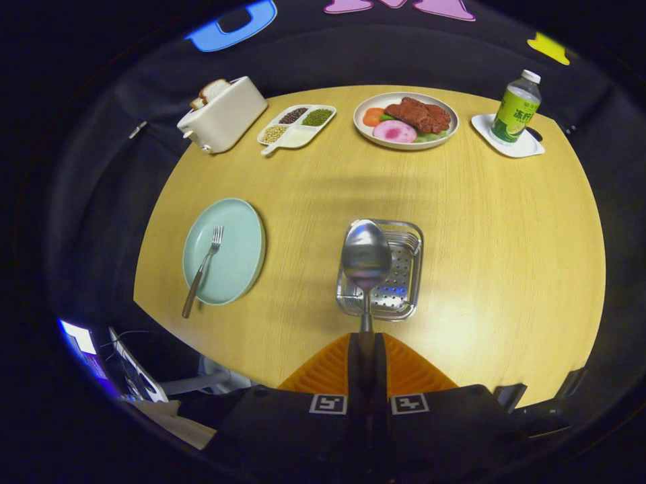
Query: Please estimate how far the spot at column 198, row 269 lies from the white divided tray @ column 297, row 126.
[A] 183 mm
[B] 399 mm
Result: B
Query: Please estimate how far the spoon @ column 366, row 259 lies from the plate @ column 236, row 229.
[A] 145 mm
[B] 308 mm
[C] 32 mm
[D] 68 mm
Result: B
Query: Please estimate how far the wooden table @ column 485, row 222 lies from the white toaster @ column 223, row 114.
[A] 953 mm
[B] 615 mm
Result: B
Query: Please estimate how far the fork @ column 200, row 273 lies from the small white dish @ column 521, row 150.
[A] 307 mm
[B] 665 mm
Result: B
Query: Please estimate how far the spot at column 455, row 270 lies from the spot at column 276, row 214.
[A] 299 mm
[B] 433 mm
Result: A
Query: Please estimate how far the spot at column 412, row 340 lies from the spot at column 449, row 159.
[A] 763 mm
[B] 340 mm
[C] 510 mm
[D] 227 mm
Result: B
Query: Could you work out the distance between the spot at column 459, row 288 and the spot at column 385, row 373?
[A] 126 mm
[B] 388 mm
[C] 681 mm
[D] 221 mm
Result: D
